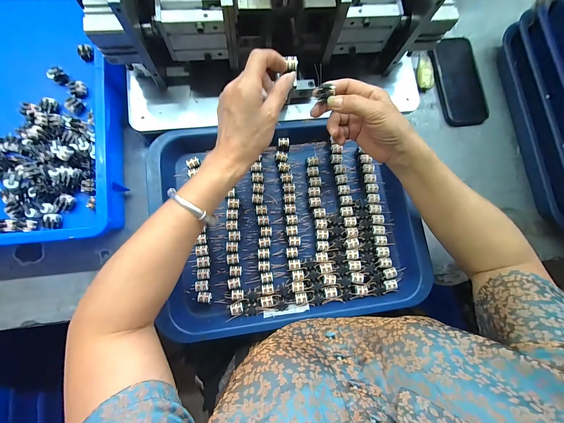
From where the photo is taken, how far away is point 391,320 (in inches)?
10.47

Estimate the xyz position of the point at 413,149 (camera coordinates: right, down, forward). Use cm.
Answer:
(15.4, -7.3, 29.8)

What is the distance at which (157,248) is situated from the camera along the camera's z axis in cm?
23.4

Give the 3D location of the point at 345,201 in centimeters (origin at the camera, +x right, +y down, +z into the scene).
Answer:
(9.8, -1.6, 39.1)

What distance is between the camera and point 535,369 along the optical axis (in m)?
0.181

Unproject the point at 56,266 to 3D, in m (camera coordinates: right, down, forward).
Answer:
(-0.331, 0.081, 0.373)

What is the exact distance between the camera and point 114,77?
36.0 centimetres

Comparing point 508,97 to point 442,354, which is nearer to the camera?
point 442,354

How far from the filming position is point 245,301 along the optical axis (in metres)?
0.355

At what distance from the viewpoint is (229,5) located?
0.265 meters

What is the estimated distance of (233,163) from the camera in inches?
10.35

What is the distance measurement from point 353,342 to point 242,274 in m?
0.182

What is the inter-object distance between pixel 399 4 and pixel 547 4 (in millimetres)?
296

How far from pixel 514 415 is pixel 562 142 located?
0.426 metres

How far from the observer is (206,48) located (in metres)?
0.319

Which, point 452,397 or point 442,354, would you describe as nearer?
point 452,397

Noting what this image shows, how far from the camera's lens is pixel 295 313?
0.357m

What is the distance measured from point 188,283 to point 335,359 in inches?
9.14

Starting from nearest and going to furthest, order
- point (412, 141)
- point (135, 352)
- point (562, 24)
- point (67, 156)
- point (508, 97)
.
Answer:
point (135, 352), point (412, 141), point (67, 156), point (562, 24), point (508, 97)

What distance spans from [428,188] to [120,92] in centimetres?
45.1

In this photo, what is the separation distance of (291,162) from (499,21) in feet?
1.730

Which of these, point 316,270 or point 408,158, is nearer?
point 408,158

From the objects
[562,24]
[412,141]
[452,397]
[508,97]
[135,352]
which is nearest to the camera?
[452,397]
